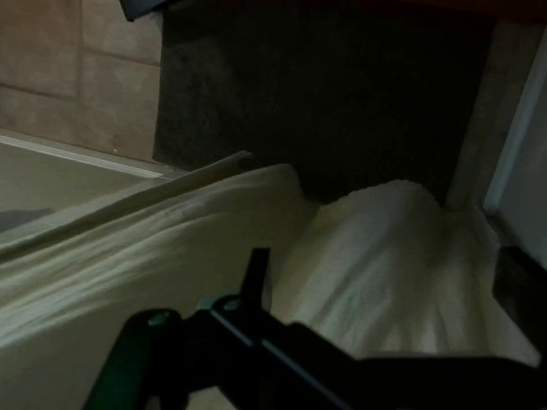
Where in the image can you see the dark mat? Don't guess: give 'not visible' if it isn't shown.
<310, 102>

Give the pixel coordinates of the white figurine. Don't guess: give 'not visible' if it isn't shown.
not visible

